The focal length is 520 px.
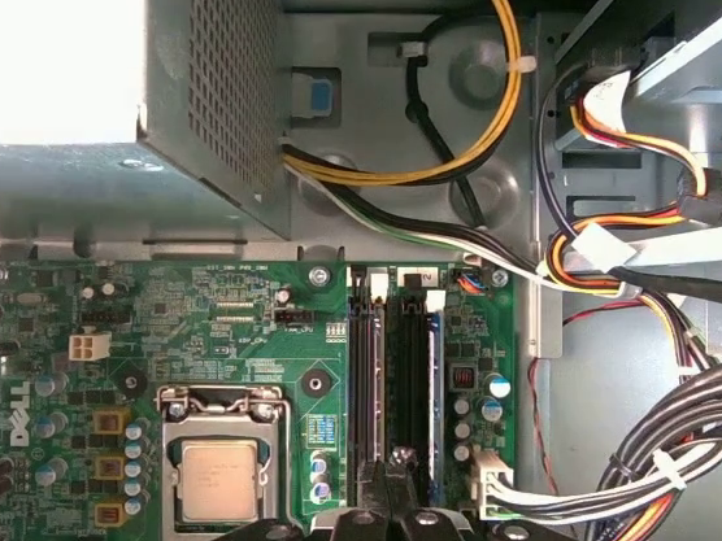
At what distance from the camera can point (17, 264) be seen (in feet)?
0.680

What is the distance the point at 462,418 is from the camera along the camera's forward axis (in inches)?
7.85

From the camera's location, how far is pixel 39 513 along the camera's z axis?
0.203 m

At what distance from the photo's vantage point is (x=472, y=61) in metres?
0.221

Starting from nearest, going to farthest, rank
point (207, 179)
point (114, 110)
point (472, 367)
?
point (114, 110)
point (207, 179)
point (472, 367)

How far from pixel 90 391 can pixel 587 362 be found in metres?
0.208

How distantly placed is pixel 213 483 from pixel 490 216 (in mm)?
157

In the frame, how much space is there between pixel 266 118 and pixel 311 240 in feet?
0.215

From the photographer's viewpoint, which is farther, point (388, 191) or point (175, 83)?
point (388, 191)

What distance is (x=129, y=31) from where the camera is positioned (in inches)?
2.65

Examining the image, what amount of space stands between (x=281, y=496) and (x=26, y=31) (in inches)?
7.20

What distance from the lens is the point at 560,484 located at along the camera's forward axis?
219mm

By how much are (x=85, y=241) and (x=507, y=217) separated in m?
0.177

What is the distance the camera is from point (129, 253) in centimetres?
21.2

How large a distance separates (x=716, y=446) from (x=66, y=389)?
0.231m

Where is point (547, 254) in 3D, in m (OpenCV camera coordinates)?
(0.067, -0.006, 0.186)

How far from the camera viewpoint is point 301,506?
0.670 ft

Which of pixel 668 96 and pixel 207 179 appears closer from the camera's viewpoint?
pixel 207 179

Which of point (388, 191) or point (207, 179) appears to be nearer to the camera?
point (207, 179)

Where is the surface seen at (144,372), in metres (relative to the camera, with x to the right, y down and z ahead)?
(-0.088, 0.042, 0.205)

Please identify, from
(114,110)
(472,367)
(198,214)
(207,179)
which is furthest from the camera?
(472,367)

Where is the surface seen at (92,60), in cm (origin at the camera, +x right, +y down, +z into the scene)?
(-3.5, -2.8, 6.7)

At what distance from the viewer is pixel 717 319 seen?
16.3cm
